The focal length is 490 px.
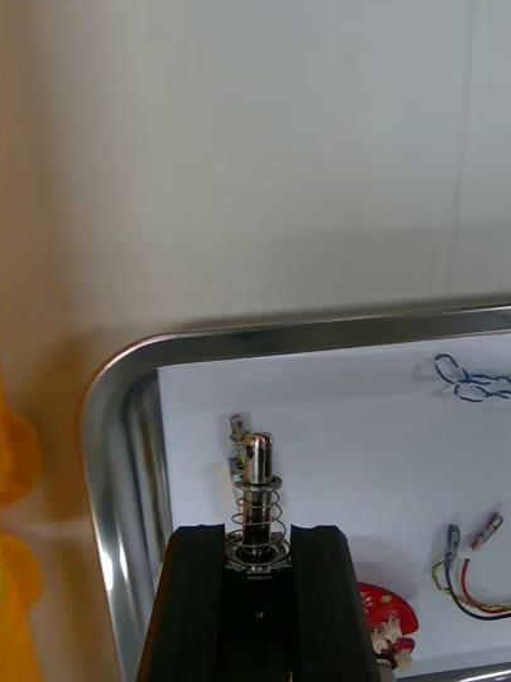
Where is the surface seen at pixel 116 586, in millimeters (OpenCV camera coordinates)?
(-57, 101, 209)

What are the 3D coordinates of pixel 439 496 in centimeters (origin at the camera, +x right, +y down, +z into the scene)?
(9.4, 7.9, 25.4)

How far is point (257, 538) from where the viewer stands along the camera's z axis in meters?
0.102

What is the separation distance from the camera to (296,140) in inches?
7.46

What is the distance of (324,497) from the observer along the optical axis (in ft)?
0.800

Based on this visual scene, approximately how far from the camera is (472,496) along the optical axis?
0.845ft

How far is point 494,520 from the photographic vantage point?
26.3cm

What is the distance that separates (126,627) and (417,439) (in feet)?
0.510

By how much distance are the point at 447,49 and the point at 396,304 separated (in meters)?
0.105

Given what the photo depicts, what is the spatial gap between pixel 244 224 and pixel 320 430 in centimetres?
10.1

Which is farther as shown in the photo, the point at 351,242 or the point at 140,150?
the point at 351,242

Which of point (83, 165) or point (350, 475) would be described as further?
point (350, 475)

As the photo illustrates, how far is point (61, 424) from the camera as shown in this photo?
215 mm

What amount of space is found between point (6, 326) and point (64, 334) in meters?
0.022

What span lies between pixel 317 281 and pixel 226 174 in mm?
59

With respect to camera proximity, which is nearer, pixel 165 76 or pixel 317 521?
pixel 165 76

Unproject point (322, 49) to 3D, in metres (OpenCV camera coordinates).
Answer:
(0.026, -0.112, 0.180)

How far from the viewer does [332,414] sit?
0.229m

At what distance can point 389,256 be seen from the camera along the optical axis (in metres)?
0.211

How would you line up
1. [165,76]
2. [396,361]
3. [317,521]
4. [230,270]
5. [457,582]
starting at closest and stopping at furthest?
[165,76] → [230,270] → [396,361] → [317,521] → [457,582]

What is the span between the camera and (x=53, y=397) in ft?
0.693

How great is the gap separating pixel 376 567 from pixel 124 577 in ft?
0.433

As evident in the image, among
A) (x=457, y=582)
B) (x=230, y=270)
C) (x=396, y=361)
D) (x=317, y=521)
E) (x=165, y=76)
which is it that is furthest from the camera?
(x=457, y=582)
